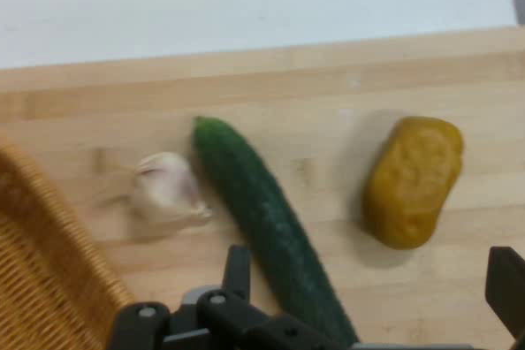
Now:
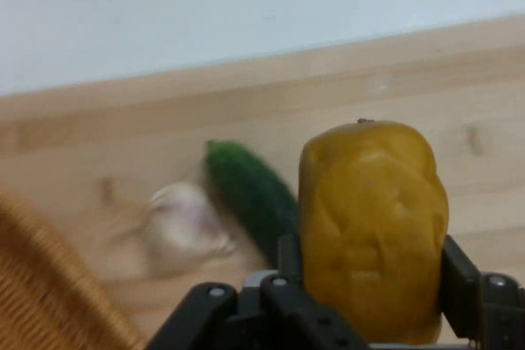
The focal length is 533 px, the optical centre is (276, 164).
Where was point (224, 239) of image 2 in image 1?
[202, 205]
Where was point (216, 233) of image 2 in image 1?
[195, 199]
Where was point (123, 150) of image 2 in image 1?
[117, 123]
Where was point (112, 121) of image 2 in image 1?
[110, 96]
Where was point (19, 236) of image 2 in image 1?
[18, 182]
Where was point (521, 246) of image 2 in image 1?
[471, 231]
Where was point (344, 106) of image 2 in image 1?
[320, 97]
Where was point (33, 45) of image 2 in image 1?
[43, 24]
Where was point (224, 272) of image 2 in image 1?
[200, 238]
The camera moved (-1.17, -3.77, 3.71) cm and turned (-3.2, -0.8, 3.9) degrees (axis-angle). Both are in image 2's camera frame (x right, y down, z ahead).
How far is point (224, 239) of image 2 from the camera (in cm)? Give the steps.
Same point in image 1: (202, 205)
Lens distortion: small
Without the rotation = (202, 205) rotated by (3.2, 0.8, -3.9) degrees = (212, 180)
Disparity in y = 180 − 239 = -59 px
Pixels from centre = 180 − 164 = 16 px
Depth = (focal length × move down − pixels from centre × move ahead) / disparity = (533 × (-3.77) − 16 × 3.71) / (-59) = (-2009.41 − 59.36) / (-59) = -2068.77 / (-59) = 35.1 cm
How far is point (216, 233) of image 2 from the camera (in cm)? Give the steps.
Same point in image 1: (195, 199)
Lens distortion: small
Without the rotation = (195, 199) rotated by (3.2, 0.8, -3.9) degrees = (204, 174)
Disparity in y = 174 − 233 = -59 px
Pixels from centre = 174 − 164 = 10 px
Depth = (focal length × move down − pixels from centre × move ahead) / disparity = (533 × (-3.77) − 10 × 3.71) / (-59) = (-2009.41 − 37.1) / (-59) = -2046.51 / (-59) = 34.7 cm
